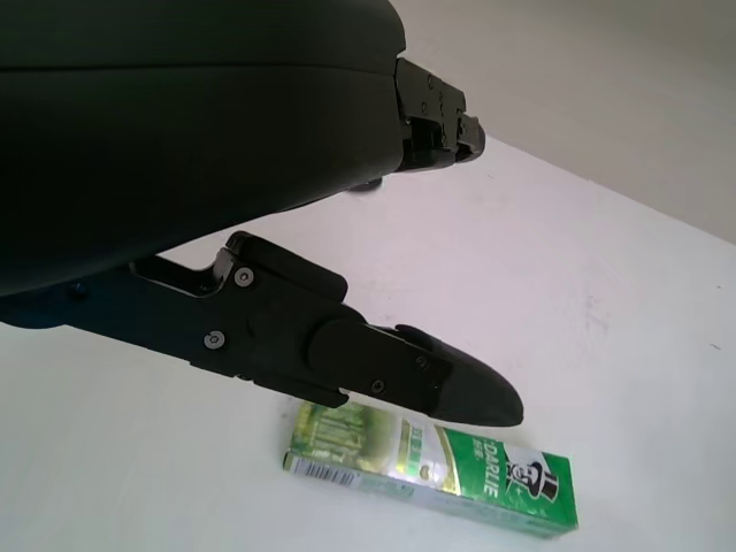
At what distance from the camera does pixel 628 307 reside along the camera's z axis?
205 millimetres

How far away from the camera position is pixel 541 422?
18.0cm

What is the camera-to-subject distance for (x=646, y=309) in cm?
20.5

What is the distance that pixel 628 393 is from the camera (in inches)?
7.48

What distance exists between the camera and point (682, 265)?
0.710 feet

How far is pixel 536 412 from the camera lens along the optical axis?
181 millimetres
